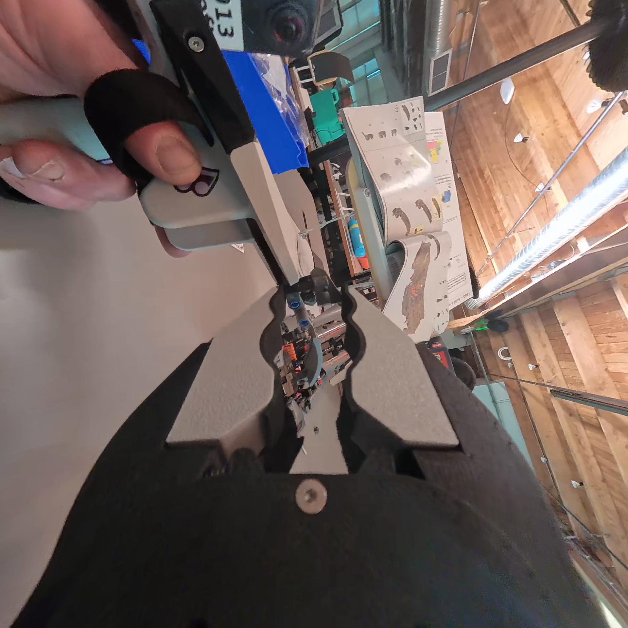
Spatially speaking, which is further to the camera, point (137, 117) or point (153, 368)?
point (153, 368)

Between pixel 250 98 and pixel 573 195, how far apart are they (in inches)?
163.18

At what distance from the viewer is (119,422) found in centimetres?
16.5

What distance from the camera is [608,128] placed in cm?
268.8

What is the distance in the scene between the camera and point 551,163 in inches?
121.93

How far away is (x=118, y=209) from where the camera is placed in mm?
201

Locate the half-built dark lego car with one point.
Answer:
[302,357]

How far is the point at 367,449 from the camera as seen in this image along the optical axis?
0.239 ft

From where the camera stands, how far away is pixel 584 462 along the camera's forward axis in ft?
14.668

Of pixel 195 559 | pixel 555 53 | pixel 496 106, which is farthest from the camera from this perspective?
pixel 496 106

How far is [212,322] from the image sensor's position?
270 millimetres

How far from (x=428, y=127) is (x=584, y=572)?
7844 mm

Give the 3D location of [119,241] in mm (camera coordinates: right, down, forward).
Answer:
(-145, -54, 196)

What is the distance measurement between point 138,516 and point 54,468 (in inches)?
5.25

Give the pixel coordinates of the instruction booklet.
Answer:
[418,210]

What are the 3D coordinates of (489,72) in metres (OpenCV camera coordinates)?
(0.599, -0.825, 0.900)

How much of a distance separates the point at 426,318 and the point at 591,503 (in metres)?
6.559

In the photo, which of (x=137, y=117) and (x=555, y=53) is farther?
(x=555, y=53)

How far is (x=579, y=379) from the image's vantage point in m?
4.273
